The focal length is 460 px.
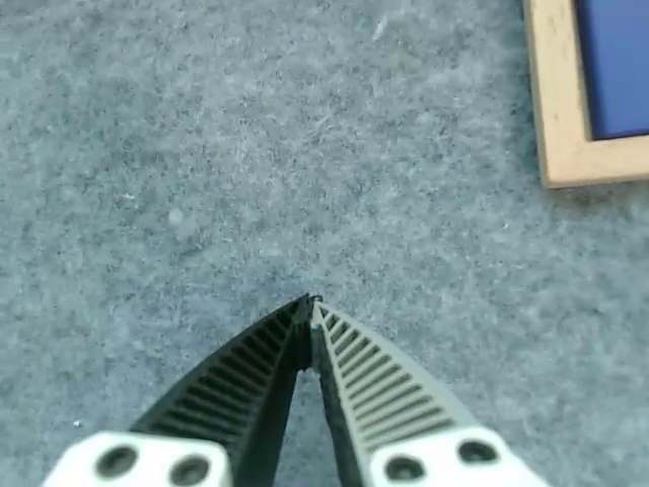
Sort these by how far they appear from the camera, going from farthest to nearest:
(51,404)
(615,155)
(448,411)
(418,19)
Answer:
1. (51,404)
2. (418,19)
3. (615,155)
4. (448,411)

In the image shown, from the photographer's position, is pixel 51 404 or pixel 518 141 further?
pixel 51 404

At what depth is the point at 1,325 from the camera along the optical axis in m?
0.16

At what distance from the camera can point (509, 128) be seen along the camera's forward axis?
126 mm

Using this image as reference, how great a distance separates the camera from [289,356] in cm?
11.3

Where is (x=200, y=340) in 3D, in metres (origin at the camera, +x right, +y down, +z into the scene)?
(-0.039, 0.030, 0.144)

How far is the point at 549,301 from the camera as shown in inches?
4.79

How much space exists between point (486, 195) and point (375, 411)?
70mm

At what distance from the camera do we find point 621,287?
0.12 metres

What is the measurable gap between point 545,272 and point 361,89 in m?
0.07

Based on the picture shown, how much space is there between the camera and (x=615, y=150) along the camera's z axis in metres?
0.11

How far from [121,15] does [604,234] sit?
16.5cm

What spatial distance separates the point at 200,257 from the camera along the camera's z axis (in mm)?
145

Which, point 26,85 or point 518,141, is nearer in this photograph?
point 518,141

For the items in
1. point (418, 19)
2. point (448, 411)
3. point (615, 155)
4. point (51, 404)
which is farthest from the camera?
point (51, 404)

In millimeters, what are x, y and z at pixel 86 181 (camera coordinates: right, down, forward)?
(-81, -22, 157)

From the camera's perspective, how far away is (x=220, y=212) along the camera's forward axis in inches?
5.68

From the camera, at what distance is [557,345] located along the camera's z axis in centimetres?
12.1

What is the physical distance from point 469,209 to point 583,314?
0.04 metres

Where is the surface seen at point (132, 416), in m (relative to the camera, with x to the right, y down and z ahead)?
(-0.062, 0.056, 0.149)

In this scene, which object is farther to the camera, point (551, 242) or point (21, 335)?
point (21, 335)

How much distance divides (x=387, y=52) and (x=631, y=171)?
0.07 metres
